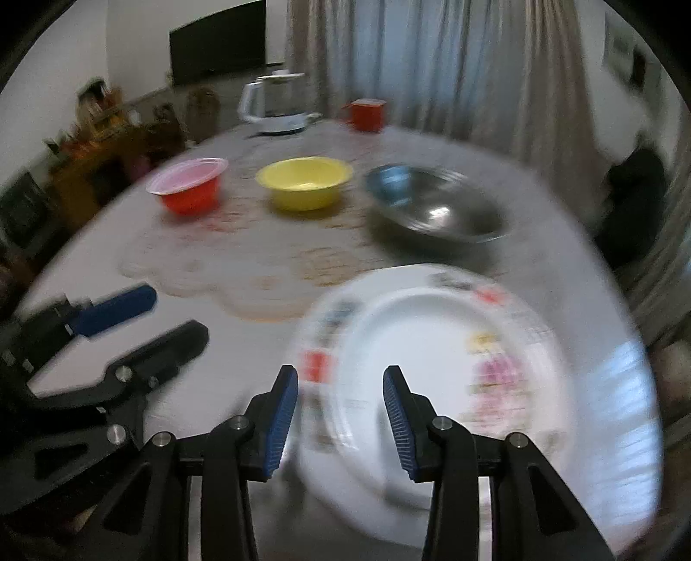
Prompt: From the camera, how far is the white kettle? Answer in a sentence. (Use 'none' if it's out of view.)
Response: Its depth is about 20.7 inches.

